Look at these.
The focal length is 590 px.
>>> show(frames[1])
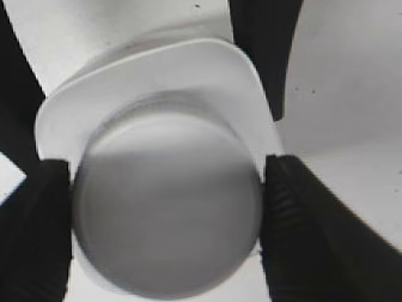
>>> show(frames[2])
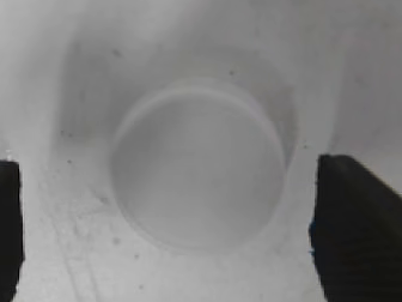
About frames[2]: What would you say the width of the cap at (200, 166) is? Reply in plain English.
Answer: Just about 0.041 m.
